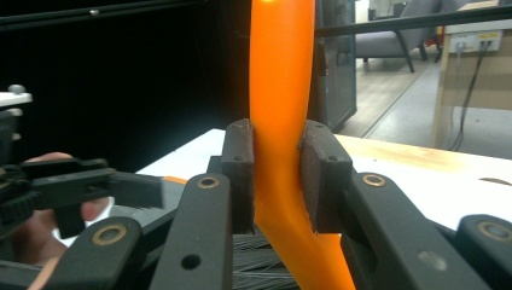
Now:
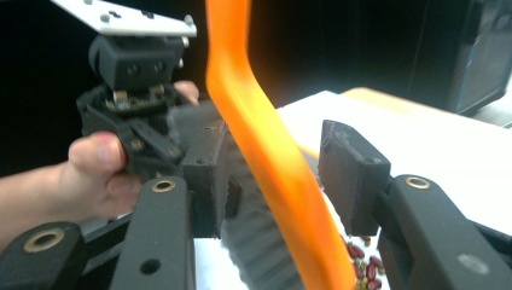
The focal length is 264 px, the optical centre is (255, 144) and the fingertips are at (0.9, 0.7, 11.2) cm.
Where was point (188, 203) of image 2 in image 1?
[13, 248]
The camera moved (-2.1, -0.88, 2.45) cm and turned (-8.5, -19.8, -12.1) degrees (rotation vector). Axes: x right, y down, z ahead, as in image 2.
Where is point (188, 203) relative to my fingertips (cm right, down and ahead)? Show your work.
Same point in image 1: (13, 248)
Lens distortion: small
With the camera's turn undone = (13, 248) rotated by (8.5, 19.8, 12.1) degrees = (140, 157)
Shift in x = 140 - 188 = -48 px
Pixels from centre = 140 - 255 = -115 px
Depth = (focal length * move right - pixels from centre * move ahead) / shift = (264 * (-2.1) - (-115) * 2.45) / (-48) = (-554.4 - (-281.75)) / (-48) = -272.65 / (-48) = 5.7 cm
Right of the camera = (x - centre x) * depth / focal length = (188 - 255) * 5.7 / 264 = -1.4 cm
Down from the camera = (y - centre y) * depth / focal length = (203 - 144) * 5.7 / 264 = 1.3 cm
Offset = (right, down, depth) - fingertips = (-1.4, 1.3, 5.7) - (0.9, 0.7, 11.2) = (-2.3, 0.6, -5.5) cm
Between the fingers? no
